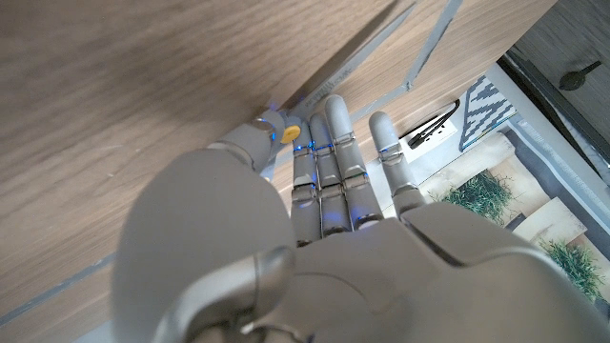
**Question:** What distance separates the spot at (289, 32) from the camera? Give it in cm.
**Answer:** 10.5 cm

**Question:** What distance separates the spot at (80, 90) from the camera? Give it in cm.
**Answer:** 8.0 cm

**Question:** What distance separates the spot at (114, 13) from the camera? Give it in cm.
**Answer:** 6.8 cm

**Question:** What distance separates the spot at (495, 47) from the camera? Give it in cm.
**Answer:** 28.2 cm

